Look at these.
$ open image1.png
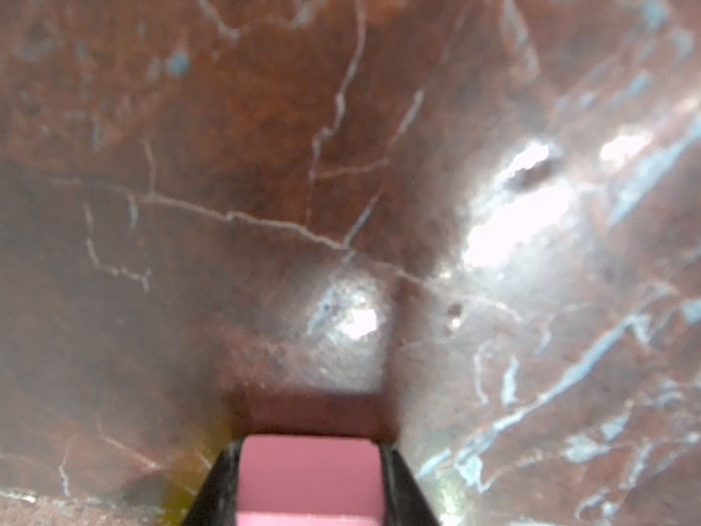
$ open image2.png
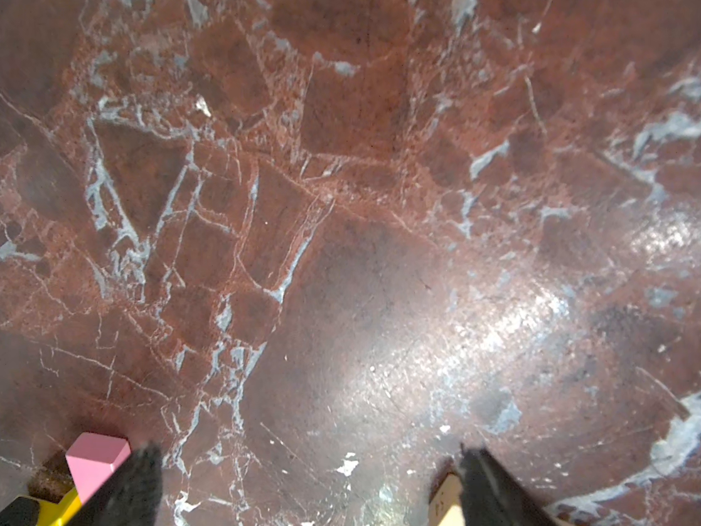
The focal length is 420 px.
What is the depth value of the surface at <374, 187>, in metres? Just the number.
0.155
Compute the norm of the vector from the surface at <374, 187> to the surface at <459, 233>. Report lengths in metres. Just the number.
0.035
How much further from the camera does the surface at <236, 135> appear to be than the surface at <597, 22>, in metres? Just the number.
0.028
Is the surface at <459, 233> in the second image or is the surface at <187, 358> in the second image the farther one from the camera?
surface at <187, 358> in the second image
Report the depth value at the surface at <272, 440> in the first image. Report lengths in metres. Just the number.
0.092
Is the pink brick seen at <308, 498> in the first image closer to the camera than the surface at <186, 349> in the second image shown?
Yes
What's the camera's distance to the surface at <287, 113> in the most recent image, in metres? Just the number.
0.147
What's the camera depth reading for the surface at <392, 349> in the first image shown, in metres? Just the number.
0.082
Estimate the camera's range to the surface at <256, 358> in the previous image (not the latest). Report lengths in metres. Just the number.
0.085
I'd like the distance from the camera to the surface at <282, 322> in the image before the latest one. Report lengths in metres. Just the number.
0.079
